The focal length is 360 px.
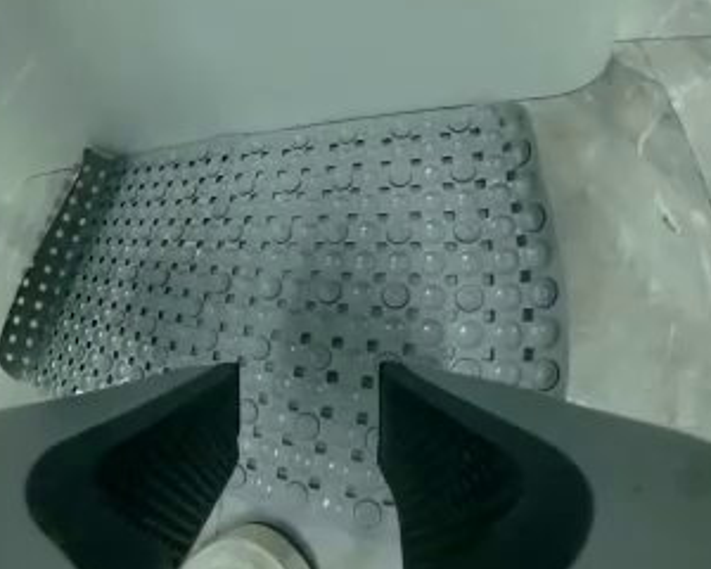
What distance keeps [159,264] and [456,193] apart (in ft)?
1.06

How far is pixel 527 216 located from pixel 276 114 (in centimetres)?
27.0

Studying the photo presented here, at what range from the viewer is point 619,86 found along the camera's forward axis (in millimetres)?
276

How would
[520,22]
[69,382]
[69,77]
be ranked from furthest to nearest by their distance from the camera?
[69,382] → [69,77] → [520,22]

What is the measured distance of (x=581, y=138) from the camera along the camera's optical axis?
0.28 metres

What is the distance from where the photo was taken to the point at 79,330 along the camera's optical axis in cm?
38.4

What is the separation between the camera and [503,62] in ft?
0.86

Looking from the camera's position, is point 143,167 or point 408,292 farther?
point 143,167

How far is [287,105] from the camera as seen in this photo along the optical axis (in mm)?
334

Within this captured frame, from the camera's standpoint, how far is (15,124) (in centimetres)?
38.6

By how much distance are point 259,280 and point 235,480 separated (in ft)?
0.57

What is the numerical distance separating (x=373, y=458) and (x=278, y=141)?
0.32 metres

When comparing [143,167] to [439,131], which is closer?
[439,131]

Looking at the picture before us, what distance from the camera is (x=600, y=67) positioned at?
0.28m

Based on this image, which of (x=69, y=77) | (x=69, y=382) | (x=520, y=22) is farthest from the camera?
(x=69, y=382)

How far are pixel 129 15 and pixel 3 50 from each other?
0.22 meters

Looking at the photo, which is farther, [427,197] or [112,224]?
[112,224]

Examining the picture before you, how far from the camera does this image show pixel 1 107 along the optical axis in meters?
0.34

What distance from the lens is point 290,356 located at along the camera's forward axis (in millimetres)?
301

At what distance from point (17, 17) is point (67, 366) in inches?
16.31

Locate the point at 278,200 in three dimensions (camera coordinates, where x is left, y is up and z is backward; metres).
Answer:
(0.077, 0.083, -0.347)

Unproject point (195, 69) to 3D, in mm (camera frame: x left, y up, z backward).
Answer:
(158, 209, -290)

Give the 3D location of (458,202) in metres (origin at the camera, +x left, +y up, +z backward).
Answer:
(-0.087, 0.065, -0.292)
